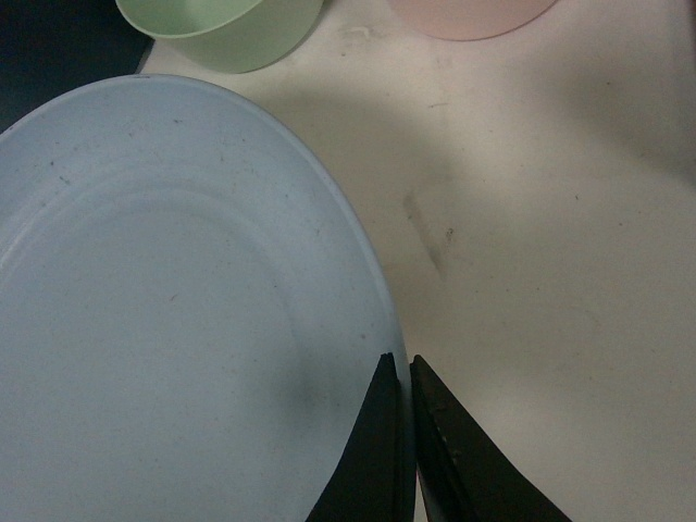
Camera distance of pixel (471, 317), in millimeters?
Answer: about 179 millimeters
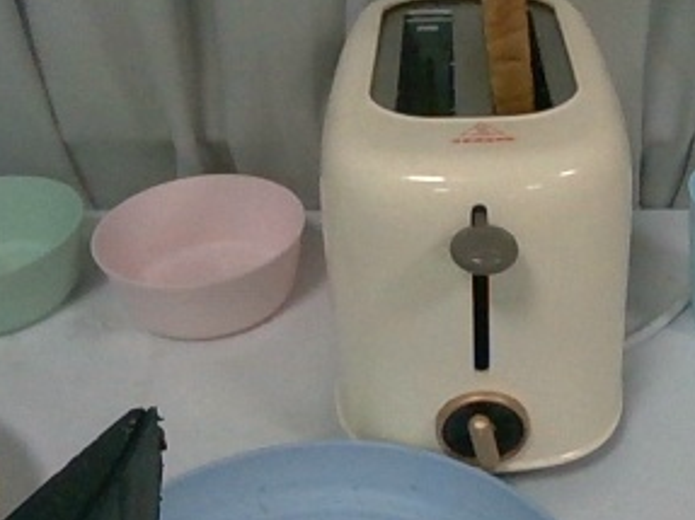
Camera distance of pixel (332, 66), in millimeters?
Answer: about 561 millimeters
